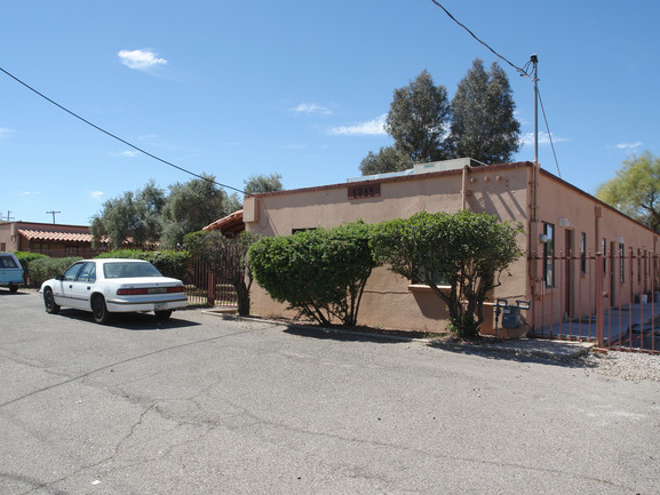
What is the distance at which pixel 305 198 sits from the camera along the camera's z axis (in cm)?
1375

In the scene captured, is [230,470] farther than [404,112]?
No

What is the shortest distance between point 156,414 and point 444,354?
5063 mm

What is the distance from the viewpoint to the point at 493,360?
813cm

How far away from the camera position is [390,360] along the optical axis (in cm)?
798

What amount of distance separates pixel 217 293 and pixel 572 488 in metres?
13.9

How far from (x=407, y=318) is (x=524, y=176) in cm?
403

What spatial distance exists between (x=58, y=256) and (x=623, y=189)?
118 feet

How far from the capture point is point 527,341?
9565 millimetres

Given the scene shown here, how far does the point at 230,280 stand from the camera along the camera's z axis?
13180mm

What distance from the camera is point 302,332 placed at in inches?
435

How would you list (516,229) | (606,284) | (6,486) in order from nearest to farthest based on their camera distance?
(6,486) < (516,229) < (606,284)

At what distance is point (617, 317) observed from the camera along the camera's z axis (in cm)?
1450

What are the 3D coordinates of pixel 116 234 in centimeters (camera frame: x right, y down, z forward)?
(-1191, -70, 2709)

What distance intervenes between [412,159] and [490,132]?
4678 mm

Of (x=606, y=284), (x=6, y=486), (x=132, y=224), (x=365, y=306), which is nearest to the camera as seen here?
(x=6, y=486)

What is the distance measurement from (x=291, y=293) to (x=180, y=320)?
3.34 metres

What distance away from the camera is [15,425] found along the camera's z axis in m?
4.83

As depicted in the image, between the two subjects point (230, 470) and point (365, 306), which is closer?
point (230, 470)

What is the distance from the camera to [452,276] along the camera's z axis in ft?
31.2

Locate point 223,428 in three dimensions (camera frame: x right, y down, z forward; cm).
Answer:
(-105, 178, 483)

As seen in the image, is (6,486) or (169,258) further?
(169,258)

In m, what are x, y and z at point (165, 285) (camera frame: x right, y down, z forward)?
(-3.89, 0.89, 11.51)
